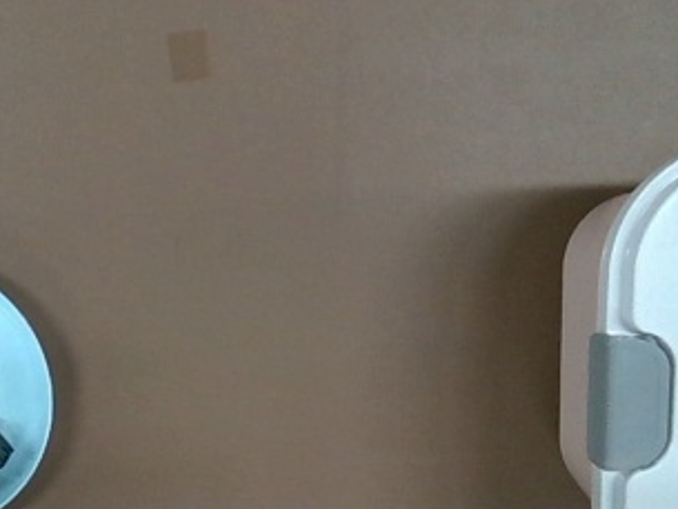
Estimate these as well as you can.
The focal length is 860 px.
Along the viewing direction, how far away is pixel (421, 485)?
=> About 57.1 centimetres
What's the distance to pixel (205, 423) from the camera position?
=> About 55.5 centimetres
Find the real distance, not the image one, between pixel (565, 505) and pixel (647, 361).
=> About 20.1 centimetres
which of pixel (647, 361) and pixel (496, 256) does the camera see from farther away
=> Pixel (496, 256)
Between pixel (496, 256) and pixel (3, 343), what's the distance?
=> About 32.3 centimetres
Say how far pixel (205, 423) is from pixel (25, 176).
=> About 19.8 centimetres
Is pixel (25, 176) nearer than 98 centimetres to the camera or not? True or false?
=> True
Along the viewing direction, how far away is pixel (3, 343)?
=> About 53.6 centimetres
